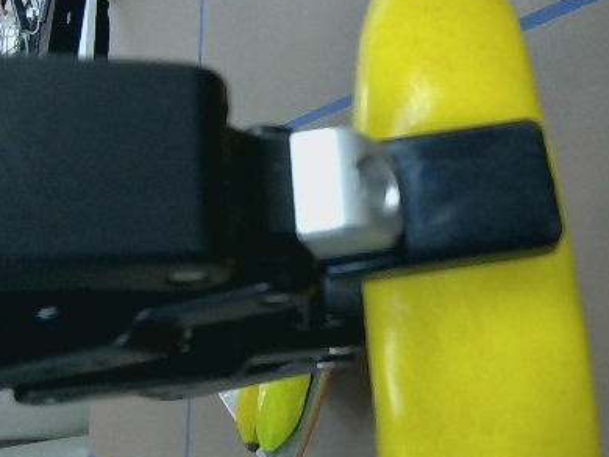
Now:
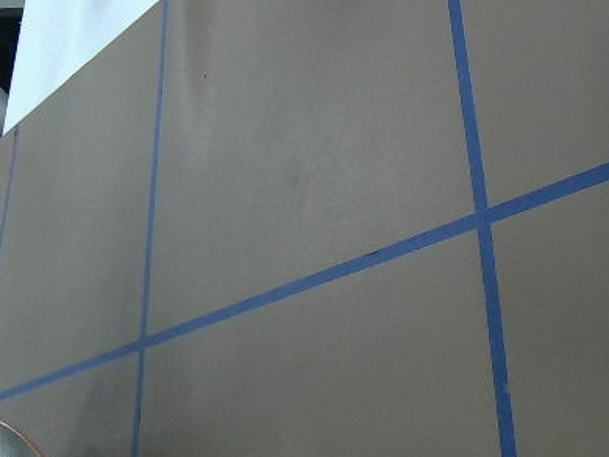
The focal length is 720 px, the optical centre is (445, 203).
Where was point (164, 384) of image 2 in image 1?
hidden
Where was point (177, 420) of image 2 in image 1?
hidden
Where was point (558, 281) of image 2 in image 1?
out of view
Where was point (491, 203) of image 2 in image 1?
out of view
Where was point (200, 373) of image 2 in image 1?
hidden
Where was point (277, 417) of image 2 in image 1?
[589, 144]
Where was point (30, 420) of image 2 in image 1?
hidden
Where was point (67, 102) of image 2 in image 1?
out of view
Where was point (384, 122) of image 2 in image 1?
out of view
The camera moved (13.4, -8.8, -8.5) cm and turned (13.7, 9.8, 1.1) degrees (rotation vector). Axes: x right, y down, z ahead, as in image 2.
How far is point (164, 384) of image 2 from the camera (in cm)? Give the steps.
Match in image 1: hidden, so can't triangulate
Depth by eye ≈ 62.9 cm
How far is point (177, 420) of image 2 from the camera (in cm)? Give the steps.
Match in image 1: hidden, so can't triangulate
Depth by eye ≈ 60.4 cm
